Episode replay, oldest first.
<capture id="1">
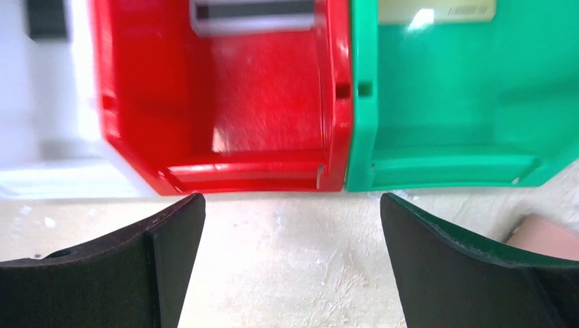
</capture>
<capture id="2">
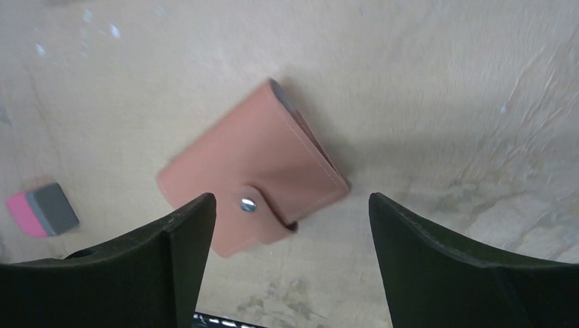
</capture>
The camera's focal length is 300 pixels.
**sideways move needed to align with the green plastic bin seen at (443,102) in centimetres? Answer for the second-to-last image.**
For the fingers to line up with the green plastic bin seen at (443,102), the hand should shift 10.6 cm to the right.

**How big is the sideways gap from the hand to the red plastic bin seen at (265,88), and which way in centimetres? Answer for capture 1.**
The lateral move that lines the hand up with the red plastic bin seen at (265,88) is 1.9 cm to the left.

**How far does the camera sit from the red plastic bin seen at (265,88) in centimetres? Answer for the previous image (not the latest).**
Looking through the camera, the red plastic bin seen at (265,88) is about 21.3 cm away.

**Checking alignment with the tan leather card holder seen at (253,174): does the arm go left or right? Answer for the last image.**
With respect to the fingers, the tan leather card holder seen at (253,174) is located on the left.

